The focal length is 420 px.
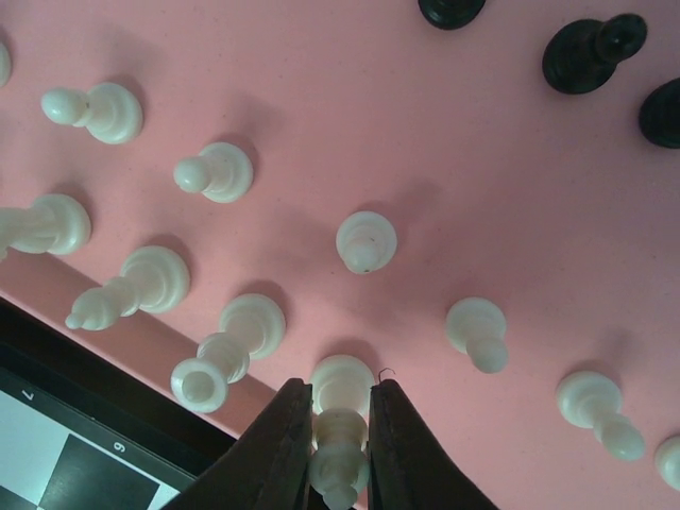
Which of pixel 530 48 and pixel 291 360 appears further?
pixel 291 360

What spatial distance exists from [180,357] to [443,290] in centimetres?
7.9

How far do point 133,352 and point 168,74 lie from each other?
0.078 m

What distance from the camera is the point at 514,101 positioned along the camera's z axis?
0.330 feet

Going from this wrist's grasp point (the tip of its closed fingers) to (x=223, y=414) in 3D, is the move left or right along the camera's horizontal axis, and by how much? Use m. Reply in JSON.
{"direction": "left", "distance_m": 0.035}

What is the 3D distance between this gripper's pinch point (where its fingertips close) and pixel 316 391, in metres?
0.022

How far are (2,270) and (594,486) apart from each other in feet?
0.605

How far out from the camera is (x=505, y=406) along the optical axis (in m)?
0.118

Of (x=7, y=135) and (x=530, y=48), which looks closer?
(x=530, y=48)

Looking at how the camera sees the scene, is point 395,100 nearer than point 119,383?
Yes

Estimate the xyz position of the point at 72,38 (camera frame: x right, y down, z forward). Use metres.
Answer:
(-0.073, -0.058, 0.111)

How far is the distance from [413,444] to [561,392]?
7.2 cm

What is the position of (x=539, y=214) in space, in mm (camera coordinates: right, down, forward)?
(51, -10, 106)

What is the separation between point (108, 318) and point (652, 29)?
5.51 inches

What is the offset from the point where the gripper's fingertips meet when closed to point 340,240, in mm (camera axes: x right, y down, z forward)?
(-1, -37, 15)

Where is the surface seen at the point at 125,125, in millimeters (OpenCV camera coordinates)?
(-57, -34, 109)

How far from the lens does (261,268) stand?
0.389 ft

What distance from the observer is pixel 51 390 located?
4.80 inches

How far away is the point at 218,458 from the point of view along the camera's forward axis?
0.407 feet

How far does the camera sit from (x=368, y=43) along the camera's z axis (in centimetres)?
10.2

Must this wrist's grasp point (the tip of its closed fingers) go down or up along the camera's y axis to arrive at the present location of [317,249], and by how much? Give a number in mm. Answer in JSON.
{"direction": "up", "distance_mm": 35}

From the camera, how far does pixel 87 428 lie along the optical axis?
12.3 cm

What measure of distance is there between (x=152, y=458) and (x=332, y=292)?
7.3 centimetres

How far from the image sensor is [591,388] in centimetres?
10.9

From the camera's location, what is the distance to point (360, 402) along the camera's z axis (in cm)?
11.1
